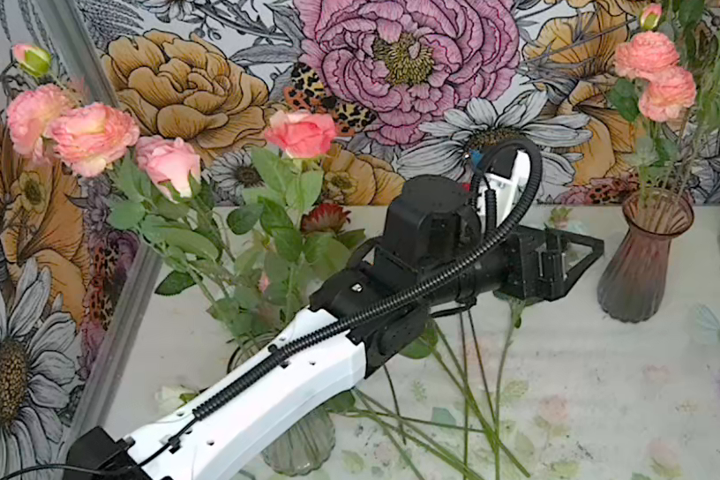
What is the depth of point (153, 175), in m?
0.659
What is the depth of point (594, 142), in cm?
116.4
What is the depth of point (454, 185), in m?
0.582
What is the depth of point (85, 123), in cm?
62.4
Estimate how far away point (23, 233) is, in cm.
90.0
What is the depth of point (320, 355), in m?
0.518
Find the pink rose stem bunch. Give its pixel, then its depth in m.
(152, 181), 0.665 m
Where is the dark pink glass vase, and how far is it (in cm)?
(627, 286), 102.6 cm
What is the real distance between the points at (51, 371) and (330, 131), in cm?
57.1
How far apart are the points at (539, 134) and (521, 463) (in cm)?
55.4
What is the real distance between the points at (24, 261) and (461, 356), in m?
0.623
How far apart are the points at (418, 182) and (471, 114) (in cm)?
57.2
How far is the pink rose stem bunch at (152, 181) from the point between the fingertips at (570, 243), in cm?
43.1
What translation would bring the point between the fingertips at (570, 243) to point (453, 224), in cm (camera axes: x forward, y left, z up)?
-14.5, 12.6, 1.1
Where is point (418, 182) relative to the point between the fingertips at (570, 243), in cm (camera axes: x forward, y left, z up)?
-13.5, 15.6, 4.8
